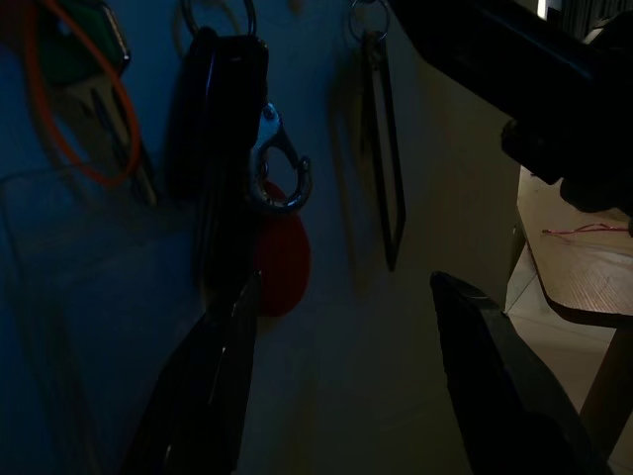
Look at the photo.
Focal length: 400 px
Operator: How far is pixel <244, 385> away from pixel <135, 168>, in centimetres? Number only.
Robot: 5.7
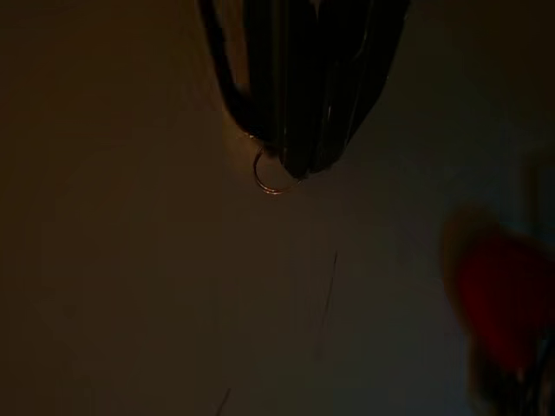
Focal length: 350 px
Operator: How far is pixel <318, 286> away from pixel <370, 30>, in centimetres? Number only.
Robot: 7.9
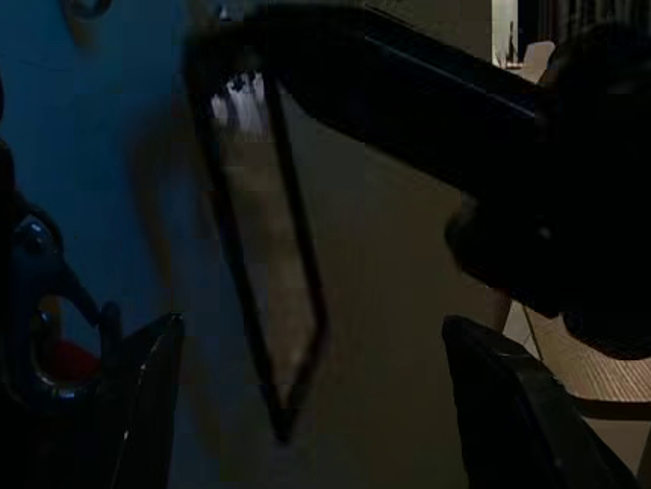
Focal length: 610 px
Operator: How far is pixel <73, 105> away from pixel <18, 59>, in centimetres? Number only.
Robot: 1.6
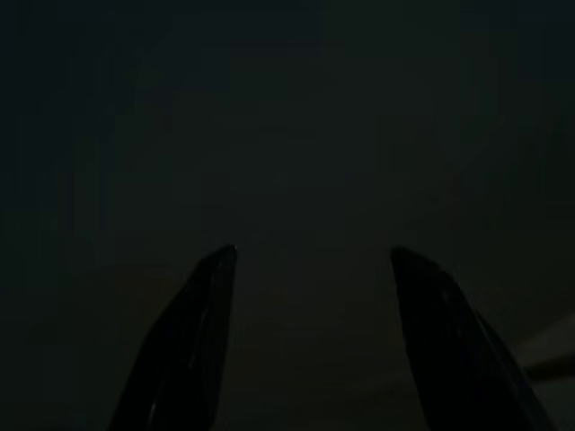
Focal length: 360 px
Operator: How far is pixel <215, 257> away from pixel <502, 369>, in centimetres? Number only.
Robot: 6.9
